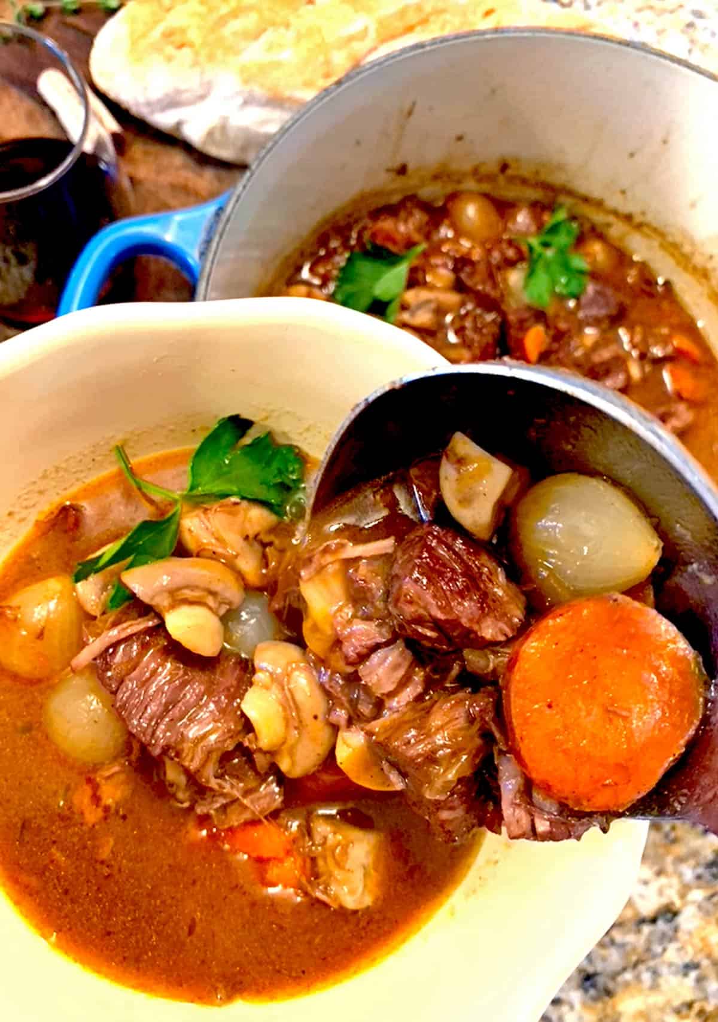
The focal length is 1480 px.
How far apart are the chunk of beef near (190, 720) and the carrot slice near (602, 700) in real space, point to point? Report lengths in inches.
3.4 inches
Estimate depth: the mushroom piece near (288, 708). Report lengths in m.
0.300 metres
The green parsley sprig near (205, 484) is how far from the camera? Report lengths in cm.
31.6 centimetres
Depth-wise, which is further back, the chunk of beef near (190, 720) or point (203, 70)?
Point (203, 70)
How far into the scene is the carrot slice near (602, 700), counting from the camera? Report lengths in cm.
26.9 centimetres
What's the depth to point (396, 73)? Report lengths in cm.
34.5 centimetres
